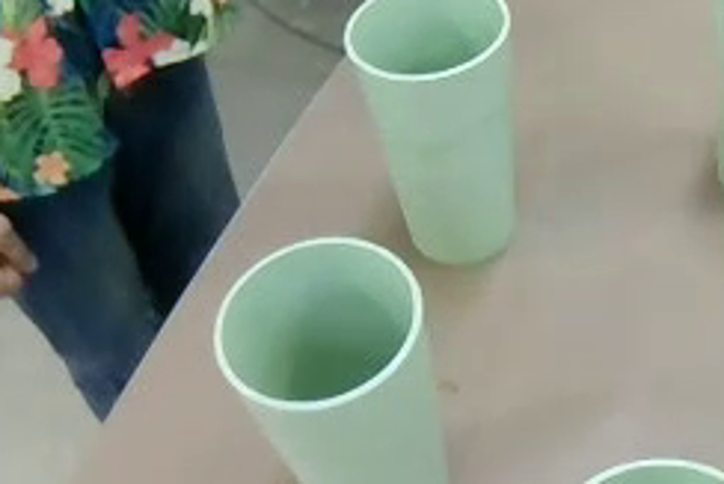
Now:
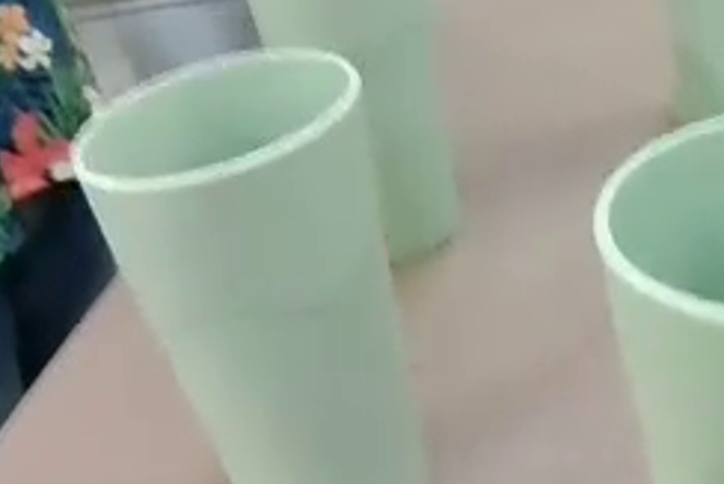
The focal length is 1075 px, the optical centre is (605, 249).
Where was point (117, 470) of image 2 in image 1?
[226, 428]
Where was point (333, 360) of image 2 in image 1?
[389, 470]
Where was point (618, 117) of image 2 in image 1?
[670, 130]
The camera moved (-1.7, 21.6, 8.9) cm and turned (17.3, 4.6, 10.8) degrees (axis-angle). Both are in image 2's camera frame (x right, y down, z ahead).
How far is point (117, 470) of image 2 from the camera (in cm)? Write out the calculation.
In image 1: (226, 428)
Lens distortion: too large to triangulate
Estimated depth ≈ 41.0 cm
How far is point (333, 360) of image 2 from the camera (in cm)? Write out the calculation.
In image 1: (389, 470)
Lens distortion: small
With the camera's turn undone = (389, 470) rotated by (-17.3, -4.6, -10.8) degrees = (350, 903)
Shift in y = 903 - 360 = 543 px
Pixels from centre = 903 - 249 = 654 px
Depth = (focal length * move down - pixels from centre * move ahead) / shift = (1075 * 21.6 - 654 * 8.9) / 543 = (23220 - 5820.6) / 543 = 17399.4 / 543 = 32.0 cm
